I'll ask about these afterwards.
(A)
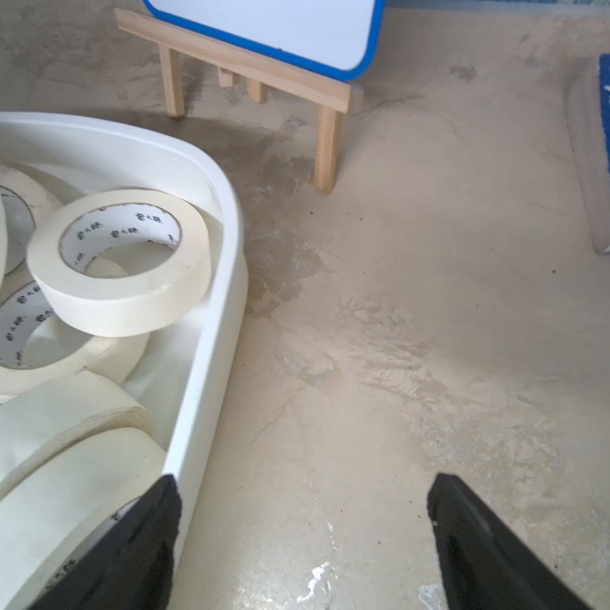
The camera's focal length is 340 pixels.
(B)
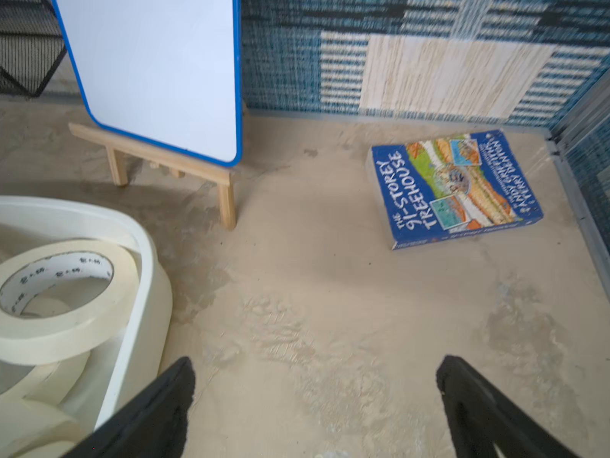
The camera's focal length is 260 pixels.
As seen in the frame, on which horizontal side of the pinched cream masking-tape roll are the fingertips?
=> right
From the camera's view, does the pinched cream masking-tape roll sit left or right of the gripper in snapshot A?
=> left
